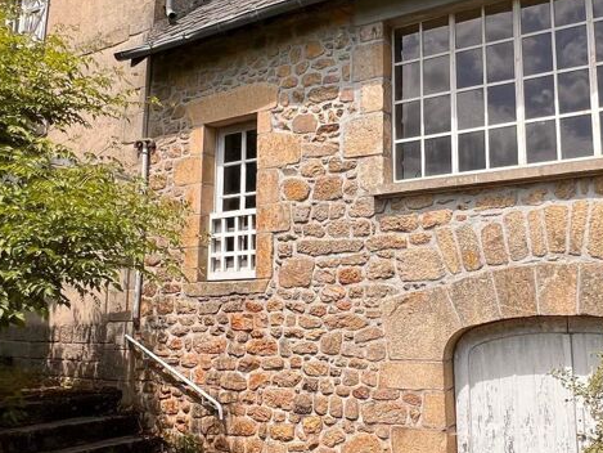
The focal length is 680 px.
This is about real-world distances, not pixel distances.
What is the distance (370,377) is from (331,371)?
0.39m

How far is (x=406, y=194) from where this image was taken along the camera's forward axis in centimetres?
532

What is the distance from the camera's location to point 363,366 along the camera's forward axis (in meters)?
5.46

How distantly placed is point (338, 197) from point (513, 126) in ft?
5.22

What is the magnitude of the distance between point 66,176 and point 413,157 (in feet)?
8.57

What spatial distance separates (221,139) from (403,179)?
88.0 inches

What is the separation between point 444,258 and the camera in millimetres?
5064

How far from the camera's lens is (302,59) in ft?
20.4

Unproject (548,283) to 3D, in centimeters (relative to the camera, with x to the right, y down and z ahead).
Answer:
(171, 39, 452)

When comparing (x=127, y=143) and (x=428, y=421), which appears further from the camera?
(x=127, y=143)

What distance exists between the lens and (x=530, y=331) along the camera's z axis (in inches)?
187

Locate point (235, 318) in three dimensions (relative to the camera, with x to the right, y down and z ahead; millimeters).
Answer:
(-547, 821, 6351)

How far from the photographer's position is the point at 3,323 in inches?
181

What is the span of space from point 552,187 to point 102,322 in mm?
4867

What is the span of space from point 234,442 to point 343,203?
232 centimetres

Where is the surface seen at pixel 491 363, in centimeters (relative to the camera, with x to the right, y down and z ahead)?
(142, 100, 493)

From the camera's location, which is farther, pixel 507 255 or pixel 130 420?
pixel 130 420

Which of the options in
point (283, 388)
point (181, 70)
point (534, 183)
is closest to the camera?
point (534, 183)

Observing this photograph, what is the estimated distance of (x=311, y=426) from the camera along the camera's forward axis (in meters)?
5.73

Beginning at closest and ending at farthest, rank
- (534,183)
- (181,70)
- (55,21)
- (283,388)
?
(534,183), (283,388), (181,70), (55,21)

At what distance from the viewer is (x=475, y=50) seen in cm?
526

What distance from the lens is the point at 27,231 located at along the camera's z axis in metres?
4.33
